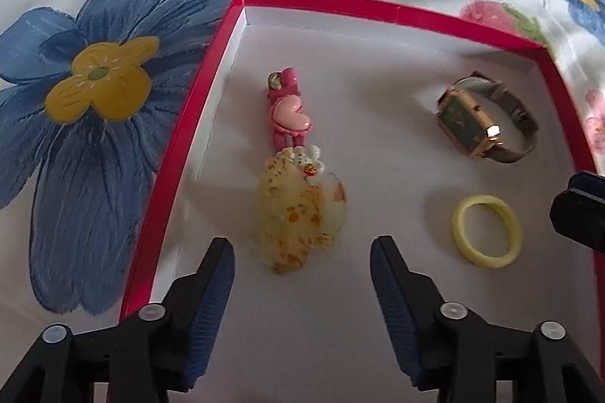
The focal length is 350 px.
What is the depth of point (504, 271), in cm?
13.9
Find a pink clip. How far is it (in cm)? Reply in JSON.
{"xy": [291, 125], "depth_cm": 16.2}
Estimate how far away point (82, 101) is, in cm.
17.8
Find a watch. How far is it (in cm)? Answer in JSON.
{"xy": [464, 118], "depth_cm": 16.6}
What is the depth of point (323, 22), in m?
0.20
